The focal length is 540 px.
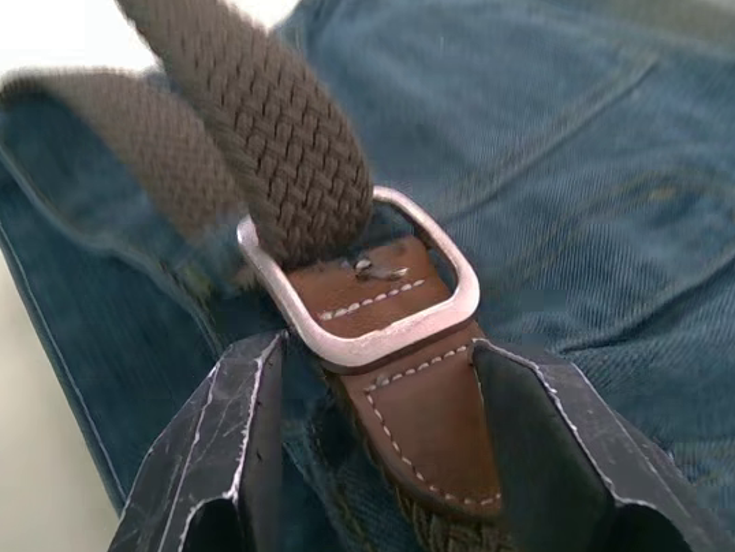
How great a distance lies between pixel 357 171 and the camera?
0.391ft

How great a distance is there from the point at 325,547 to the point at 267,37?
104mm

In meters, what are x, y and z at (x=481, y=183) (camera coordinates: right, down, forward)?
(0.038, -0.031, 0.182)

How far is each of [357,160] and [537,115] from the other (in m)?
0.121

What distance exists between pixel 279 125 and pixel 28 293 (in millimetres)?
93

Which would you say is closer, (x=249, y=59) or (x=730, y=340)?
(x=249, y=59)

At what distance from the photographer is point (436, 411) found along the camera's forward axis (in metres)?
0.096

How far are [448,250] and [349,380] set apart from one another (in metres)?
0.042

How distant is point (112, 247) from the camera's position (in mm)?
148

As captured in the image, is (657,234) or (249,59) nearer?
(249,59)

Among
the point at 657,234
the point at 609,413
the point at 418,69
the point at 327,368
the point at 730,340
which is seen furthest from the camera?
the point at 418,69

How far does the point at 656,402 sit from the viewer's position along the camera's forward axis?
0.127 metres

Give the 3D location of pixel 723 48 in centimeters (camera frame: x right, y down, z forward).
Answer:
(15.8, -10.1, 24.4)

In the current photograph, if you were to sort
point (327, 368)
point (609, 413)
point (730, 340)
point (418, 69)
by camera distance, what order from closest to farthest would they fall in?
point (609, 413) → point (327, 368) → point (730, 340) → point (418, 69)

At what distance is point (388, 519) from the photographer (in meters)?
0.097

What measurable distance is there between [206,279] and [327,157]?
0.148ft

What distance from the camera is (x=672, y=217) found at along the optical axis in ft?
0.557

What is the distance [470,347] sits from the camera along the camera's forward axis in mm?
105

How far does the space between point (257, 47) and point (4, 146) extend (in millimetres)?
115

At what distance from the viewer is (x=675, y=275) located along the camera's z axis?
0.502ft

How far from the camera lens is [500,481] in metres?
0.087

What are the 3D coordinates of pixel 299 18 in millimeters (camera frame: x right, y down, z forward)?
(-33, -125, 260)

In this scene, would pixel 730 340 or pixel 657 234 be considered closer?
pixel 730 340
